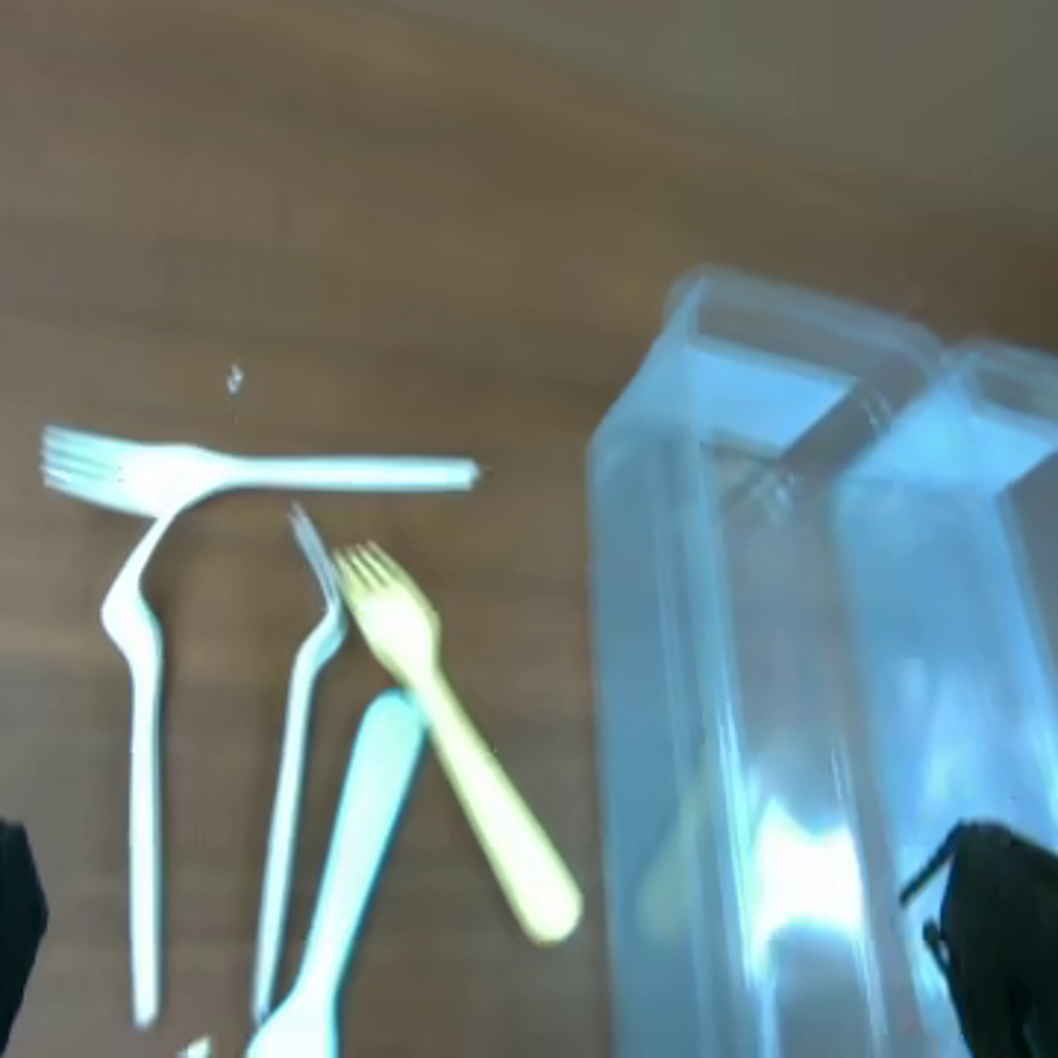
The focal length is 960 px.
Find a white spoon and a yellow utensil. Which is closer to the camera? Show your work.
White spoon: pixel (312, 1015), depth ≈ 29.2 cm
Yellow utensil: pixel (398, 621), depth ≈ 35.9 cm
Depths: 29.2 < 35.9
Answer: white spoon
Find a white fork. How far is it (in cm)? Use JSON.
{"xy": [145, 480], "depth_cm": 35.2}
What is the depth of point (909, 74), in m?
0.561
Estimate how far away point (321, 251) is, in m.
0.432
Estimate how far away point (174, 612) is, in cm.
33.6
